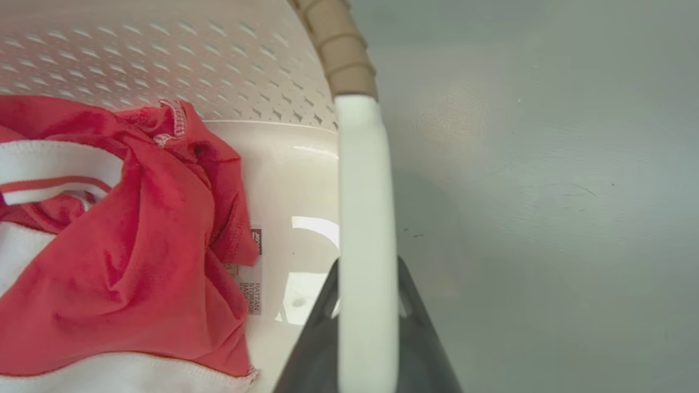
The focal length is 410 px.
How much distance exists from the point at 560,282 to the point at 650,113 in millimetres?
144

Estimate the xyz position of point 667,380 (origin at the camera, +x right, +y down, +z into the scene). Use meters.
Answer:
(0.235, 0.137, 0.272)

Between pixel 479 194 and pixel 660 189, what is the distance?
13.2 centimetres

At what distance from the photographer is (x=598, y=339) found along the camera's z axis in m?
0.284

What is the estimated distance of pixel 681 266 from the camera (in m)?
0.275

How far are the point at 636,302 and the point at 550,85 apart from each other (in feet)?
0.575

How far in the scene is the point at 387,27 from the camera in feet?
1.106

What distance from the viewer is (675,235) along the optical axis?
0.912 ft

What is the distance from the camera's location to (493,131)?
311 mm

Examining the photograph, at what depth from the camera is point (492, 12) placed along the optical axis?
0.322 metres

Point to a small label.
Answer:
[251,282]

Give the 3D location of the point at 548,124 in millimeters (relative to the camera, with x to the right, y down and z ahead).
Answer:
(153, -55, 304)

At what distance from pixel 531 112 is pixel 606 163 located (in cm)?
6.7

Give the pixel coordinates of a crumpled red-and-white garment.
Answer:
(127, 272)

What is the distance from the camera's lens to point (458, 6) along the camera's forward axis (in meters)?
0.328

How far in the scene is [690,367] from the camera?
269mm
